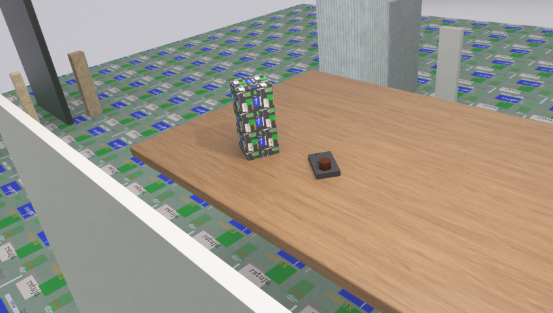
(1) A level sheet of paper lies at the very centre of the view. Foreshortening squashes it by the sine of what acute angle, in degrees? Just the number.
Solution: 29
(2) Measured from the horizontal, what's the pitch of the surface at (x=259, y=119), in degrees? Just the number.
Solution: 90
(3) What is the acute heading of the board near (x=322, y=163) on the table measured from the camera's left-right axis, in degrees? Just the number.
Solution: 82
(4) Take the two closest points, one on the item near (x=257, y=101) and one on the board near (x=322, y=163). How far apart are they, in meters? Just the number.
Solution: 0.084
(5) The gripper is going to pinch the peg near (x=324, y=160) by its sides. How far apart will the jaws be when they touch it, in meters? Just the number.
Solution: 0.028
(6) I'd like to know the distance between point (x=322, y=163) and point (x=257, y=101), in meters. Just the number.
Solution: 0.215
